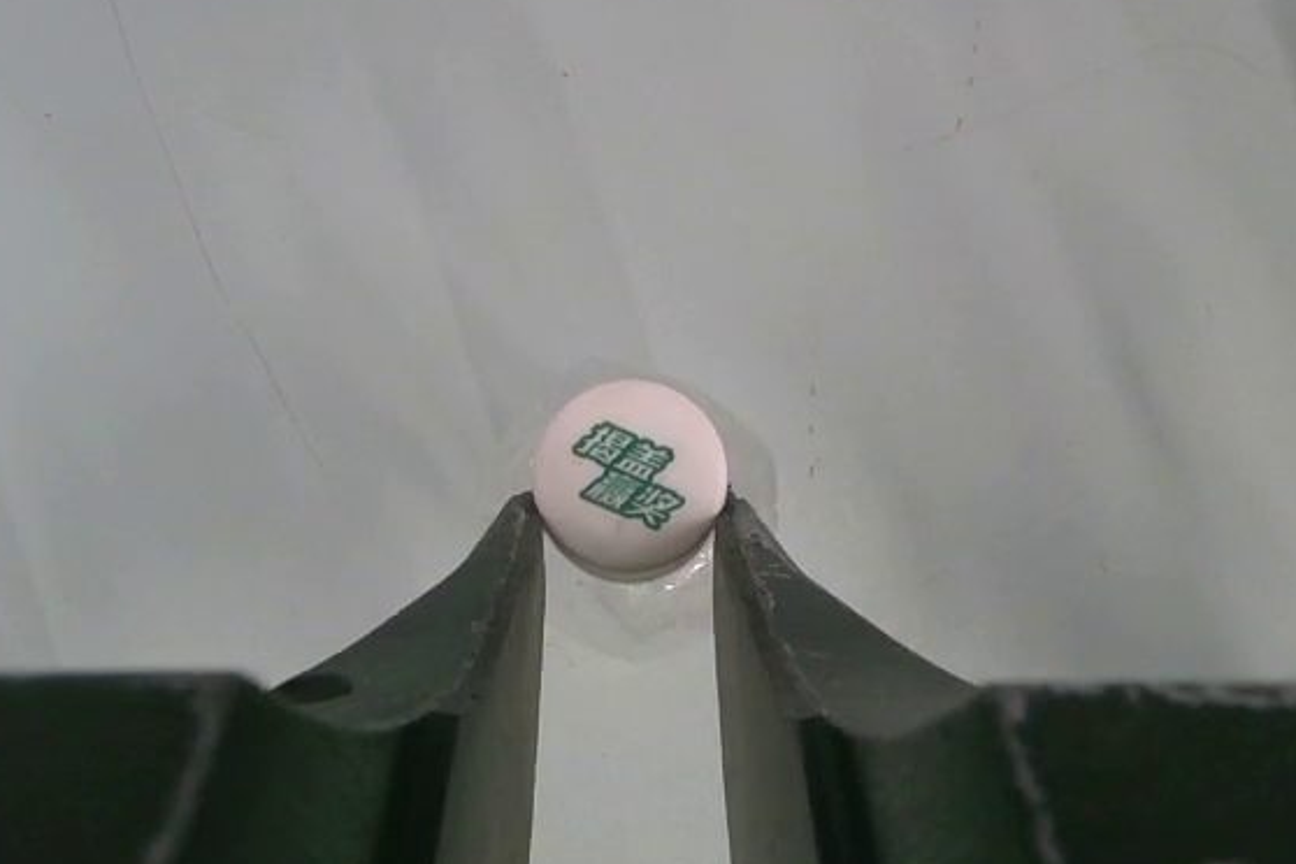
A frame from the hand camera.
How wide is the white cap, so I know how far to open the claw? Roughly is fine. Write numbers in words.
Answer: one inch
